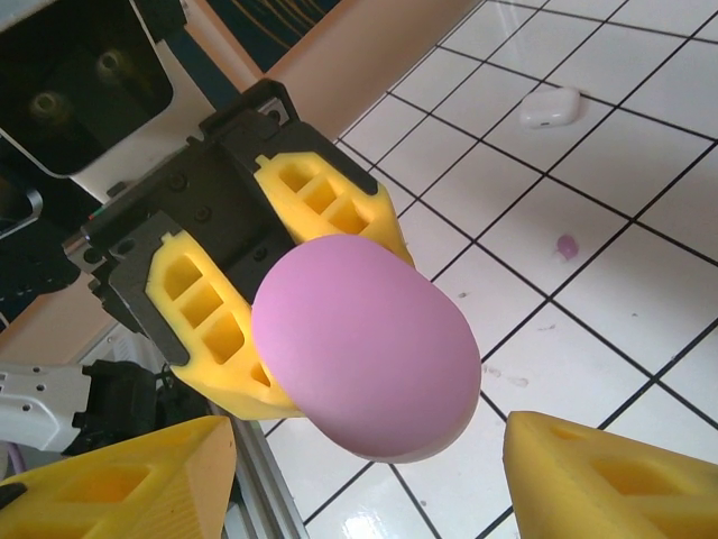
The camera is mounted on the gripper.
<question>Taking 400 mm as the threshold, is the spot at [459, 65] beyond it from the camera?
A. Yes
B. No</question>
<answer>A</answer>
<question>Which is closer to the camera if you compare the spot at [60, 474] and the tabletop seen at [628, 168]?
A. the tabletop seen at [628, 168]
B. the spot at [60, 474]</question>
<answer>B</answer>
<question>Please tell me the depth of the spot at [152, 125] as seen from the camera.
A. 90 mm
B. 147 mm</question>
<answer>B</answer>
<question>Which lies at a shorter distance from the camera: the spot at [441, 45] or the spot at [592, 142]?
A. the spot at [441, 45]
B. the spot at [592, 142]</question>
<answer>B</answer>
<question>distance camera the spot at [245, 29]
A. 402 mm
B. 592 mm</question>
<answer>B</answer>
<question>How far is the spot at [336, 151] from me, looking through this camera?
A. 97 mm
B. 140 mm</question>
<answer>B</answer>
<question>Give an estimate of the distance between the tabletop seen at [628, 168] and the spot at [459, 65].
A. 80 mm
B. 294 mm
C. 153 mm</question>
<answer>B</answer>
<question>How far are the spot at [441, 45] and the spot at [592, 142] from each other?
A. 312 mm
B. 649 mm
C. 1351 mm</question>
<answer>A</answer>
